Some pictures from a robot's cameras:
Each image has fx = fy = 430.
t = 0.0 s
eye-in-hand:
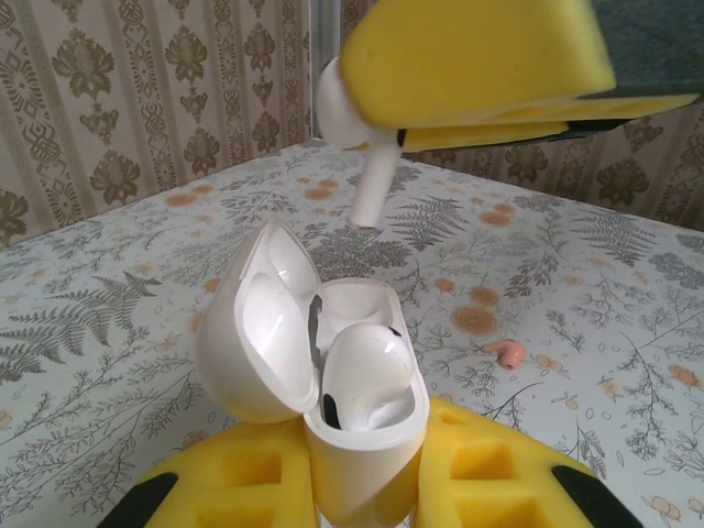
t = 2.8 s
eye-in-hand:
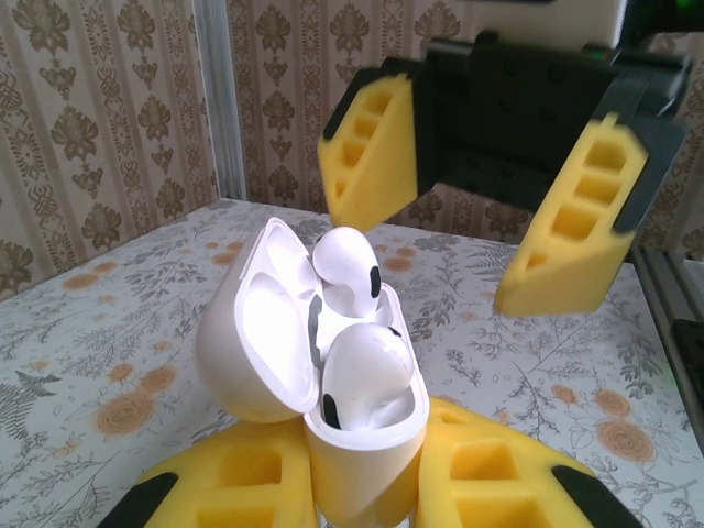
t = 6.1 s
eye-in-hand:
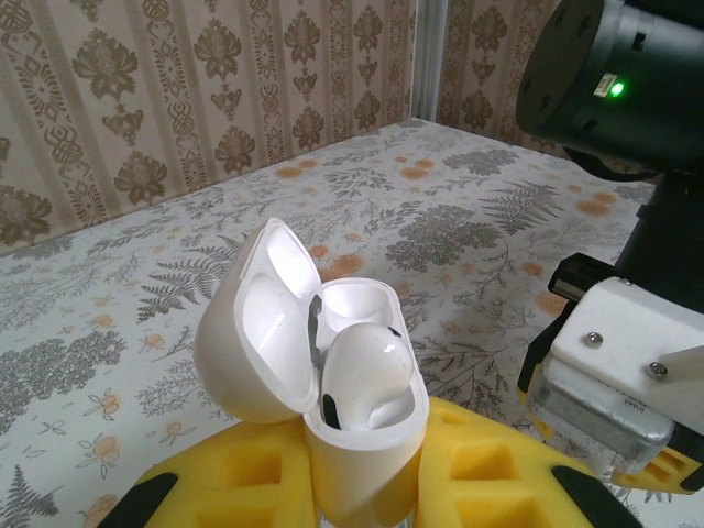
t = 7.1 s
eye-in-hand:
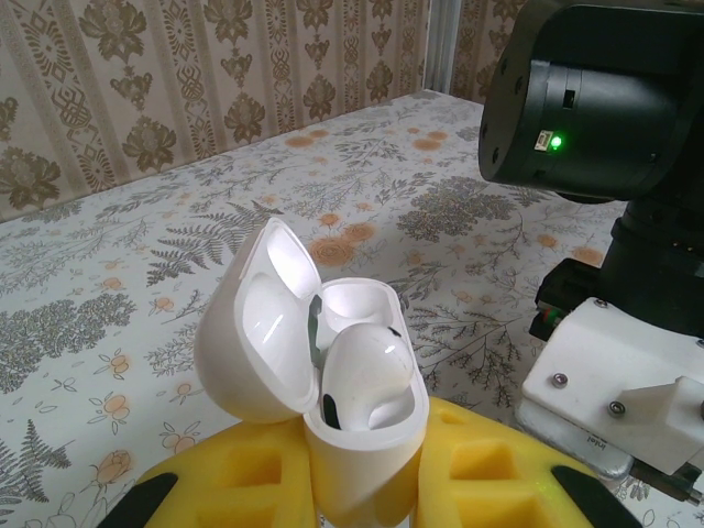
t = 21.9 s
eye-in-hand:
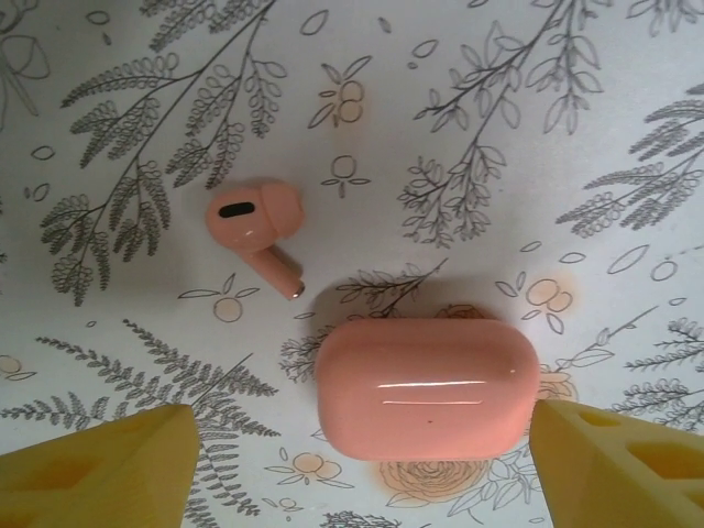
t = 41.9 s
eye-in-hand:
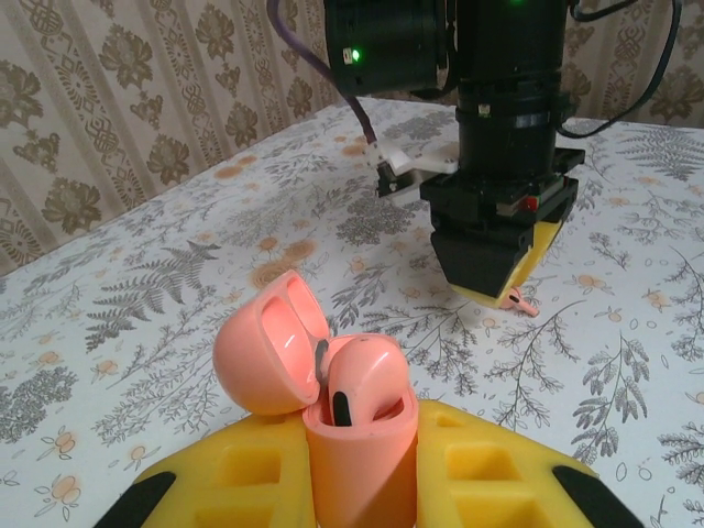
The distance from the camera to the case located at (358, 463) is 6.9 centimetres.
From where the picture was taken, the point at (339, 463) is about 7.0 centimetres away.
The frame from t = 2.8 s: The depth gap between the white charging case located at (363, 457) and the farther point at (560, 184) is 6.2 centimetres.
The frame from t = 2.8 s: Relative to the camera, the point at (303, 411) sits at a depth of 6.3 centimetres.
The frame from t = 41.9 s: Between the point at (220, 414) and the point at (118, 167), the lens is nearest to the point at (220, 414).
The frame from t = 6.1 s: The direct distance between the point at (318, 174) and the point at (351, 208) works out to 11.6 centimetres.
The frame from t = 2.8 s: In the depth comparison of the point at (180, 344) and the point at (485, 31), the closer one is the point at (485, 31).
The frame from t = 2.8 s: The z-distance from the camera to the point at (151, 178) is 71.2 centimetres.
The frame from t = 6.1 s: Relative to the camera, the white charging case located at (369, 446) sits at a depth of 6.3 centimetres.
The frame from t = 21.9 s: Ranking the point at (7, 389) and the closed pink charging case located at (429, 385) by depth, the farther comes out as the point at (7, 389).
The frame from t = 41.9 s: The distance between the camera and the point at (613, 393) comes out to 26.1 centimetres.
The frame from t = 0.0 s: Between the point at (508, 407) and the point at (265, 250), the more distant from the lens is the point at (508, 407).
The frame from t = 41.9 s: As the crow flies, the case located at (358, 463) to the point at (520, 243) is 20.9 centimetres.
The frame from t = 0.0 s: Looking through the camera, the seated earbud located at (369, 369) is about 6.8 centimetres away.
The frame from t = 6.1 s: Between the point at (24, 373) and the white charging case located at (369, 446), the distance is 36.8 centimetres.
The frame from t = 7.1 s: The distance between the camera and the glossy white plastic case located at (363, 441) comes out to 6.4 centimetres.
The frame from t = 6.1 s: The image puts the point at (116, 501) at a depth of 24.7 centimetres.
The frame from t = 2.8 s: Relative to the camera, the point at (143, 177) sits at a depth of 69.8 centimetres.
